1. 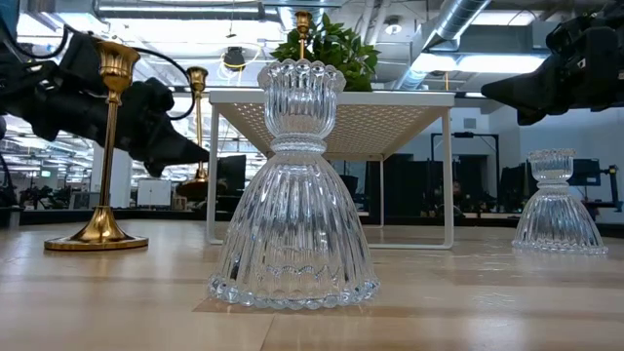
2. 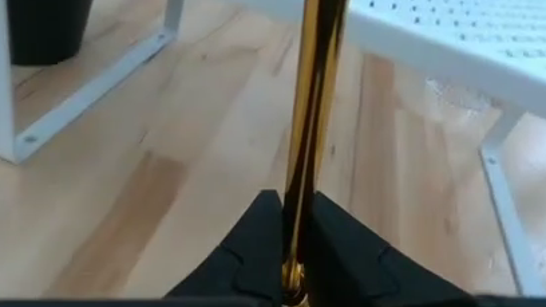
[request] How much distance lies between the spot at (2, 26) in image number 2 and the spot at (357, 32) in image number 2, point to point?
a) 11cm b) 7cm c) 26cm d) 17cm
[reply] d) 17cm
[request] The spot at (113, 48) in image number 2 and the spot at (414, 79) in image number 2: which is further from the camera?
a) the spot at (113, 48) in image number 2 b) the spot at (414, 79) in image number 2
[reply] b) the spot at (414, 79) in image number 2
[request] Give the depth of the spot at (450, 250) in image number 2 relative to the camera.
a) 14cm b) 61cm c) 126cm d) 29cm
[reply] d) 29cm
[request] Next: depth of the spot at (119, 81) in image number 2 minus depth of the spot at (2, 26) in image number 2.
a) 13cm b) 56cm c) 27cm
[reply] a) 13cm
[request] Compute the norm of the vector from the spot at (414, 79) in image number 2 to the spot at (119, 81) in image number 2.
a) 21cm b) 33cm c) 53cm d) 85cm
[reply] b) 33cm
